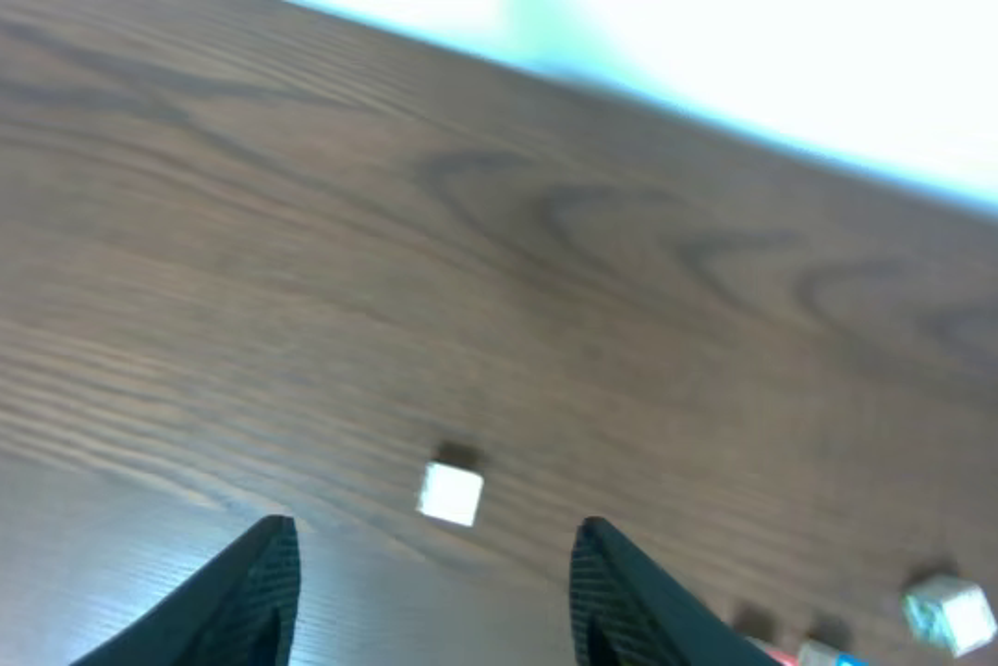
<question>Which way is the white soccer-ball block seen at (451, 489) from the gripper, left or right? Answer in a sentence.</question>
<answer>In the photo, the white soccer-ball block seen at (451, 489) is found to the right of the gripper.</answer>
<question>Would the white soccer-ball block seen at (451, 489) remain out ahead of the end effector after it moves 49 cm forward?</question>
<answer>Nope</answer>
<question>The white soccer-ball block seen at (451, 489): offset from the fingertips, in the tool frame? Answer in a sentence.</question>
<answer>The hand-frame displacement from the fingertips to the white soccer-ball block seen at (451, 489) is 1.4 cm to the right, 17.0 cm down and 21.2 cm forward.</answer>
